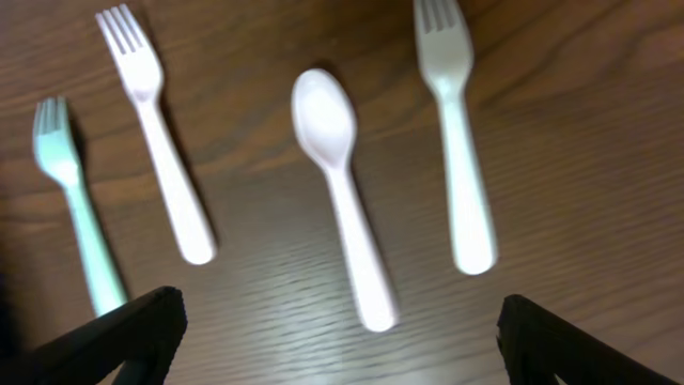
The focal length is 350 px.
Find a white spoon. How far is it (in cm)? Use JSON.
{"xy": [322, 106], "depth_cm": 19.8}
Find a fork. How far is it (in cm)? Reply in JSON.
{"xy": [131, 49], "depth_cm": 21.1}
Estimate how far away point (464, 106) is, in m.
0.194
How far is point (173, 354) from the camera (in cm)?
9.3
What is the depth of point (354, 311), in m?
0.219
